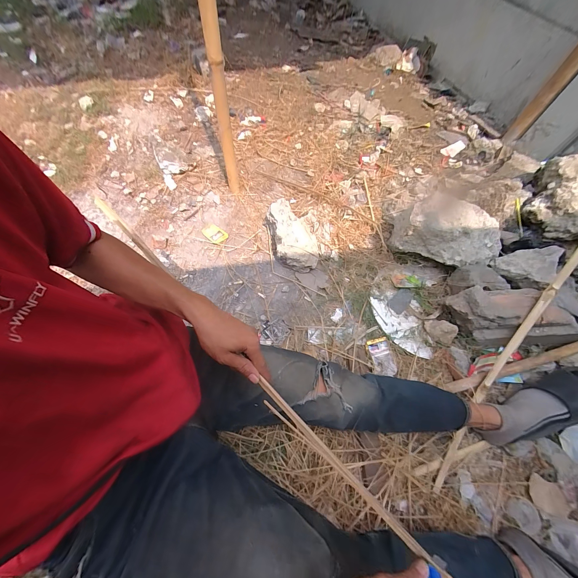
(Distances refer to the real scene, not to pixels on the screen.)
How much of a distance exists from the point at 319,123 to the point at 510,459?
1.597 meters

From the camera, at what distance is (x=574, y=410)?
640 mm

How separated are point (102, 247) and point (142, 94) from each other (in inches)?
56.67

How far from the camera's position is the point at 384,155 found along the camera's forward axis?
1.275 m

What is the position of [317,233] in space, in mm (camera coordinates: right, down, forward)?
(116, -228, 1033)

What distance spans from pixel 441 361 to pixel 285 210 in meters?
0.744

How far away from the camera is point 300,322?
34.44 inches

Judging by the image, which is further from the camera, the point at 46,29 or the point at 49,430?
the point at 46,29

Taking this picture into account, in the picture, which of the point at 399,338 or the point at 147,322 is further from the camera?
the point at 399,338

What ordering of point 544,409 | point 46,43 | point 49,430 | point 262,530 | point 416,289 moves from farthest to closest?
point 46,43
point 416,289
point 544,409
point 262,530
point 49,430

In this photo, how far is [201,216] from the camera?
3.448ft

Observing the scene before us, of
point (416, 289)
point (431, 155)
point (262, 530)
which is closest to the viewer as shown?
point (262, 530)

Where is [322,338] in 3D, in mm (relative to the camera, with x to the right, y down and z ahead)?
(111, 166, 840)

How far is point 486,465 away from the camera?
2.218ft

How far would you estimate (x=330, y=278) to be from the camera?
963mm

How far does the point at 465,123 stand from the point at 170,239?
1663mm

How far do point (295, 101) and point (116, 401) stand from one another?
1639 mm

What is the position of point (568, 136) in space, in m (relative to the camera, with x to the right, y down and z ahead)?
(1.233, -0.672, 1.114)

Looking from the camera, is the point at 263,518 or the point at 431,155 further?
the point at 431,155

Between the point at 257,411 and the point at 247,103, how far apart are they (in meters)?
1.527

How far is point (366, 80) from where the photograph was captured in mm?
1604

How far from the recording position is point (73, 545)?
31.9cm
